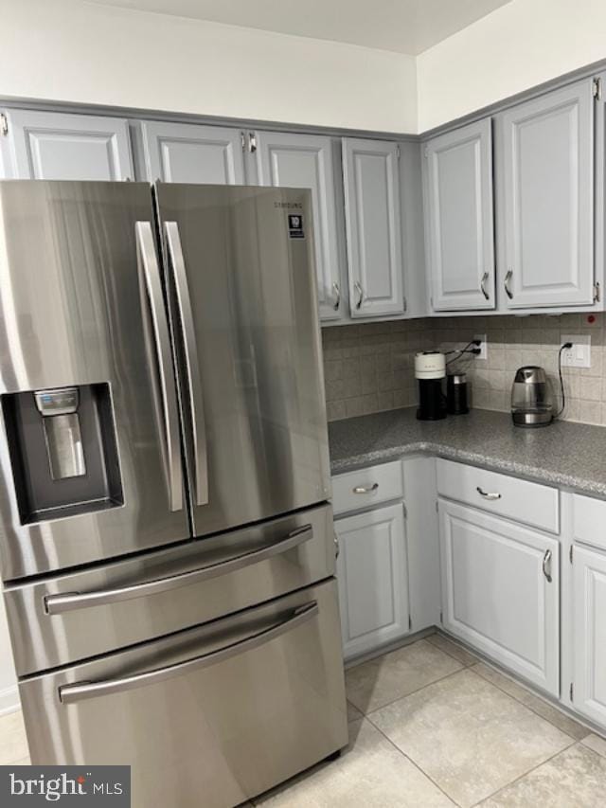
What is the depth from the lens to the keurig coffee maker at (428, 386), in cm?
283.8
